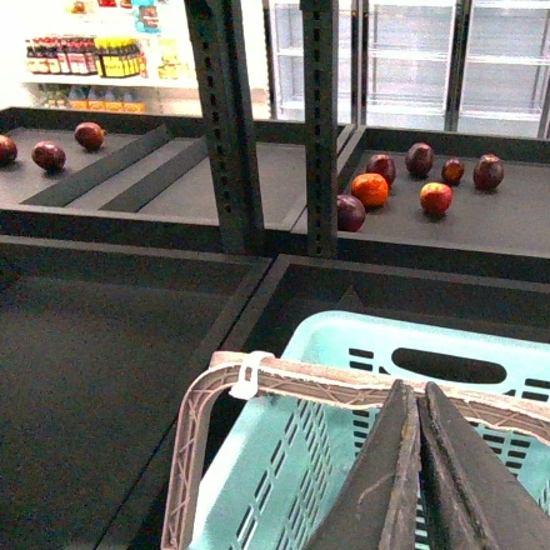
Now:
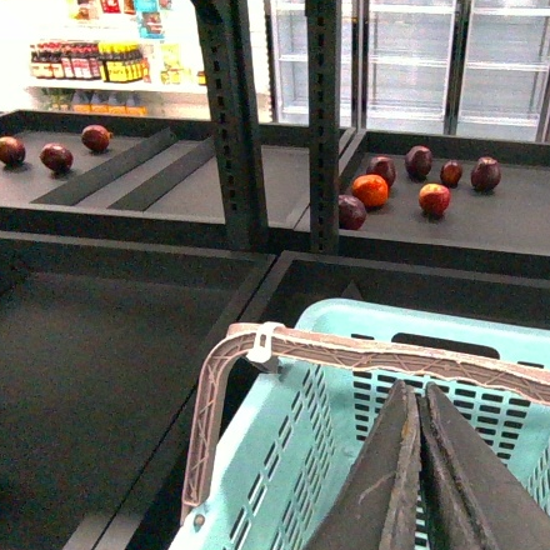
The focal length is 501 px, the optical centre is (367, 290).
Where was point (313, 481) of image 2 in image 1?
[309, 505]
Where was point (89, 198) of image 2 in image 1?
[81, 198]
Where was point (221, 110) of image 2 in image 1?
[214, 109]
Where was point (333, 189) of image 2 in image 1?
[330, 189]
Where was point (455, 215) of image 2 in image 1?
[457, 215]
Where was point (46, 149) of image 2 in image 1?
[38, 147]
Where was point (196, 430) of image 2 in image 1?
[176, 471]
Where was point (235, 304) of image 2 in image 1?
[229, 312]
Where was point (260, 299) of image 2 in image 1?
[255, 307]
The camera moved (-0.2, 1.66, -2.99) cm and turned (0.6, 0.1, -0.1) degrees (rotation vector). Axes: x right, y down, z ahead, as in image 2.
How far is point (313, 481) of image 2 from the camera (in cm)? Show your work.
In image 1: (309, 505)
Lens distortion: small
Without the rotation = (309, 505) rotated by (-0.6, -0.1, 0.1) degrees = (307, 511)
Parallax in y = 511 - 481 = 30 px
Pixels from centre = 511 - 290 = 221 px
Depth = (focal length * move down - pixels from centre * move ahead) / parallax = (501 * 1.66 - 221 * (-2.99)) / 30 = (831.66 - (-660.79)) / 30 = 1492.45 / 30 = 49.7 cm
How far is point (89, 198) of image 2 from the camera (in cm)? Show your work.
In image 1: (81, 198)
Lens distortion: small
Without the rotation = (81, 198) rotated by (-0.6, -0.1, 0.1) degrees = (81, 203)
Parallax in x = 81 - 89 = -8 px, too small to triangulate
Estimated depth ≈ 124.6 cm
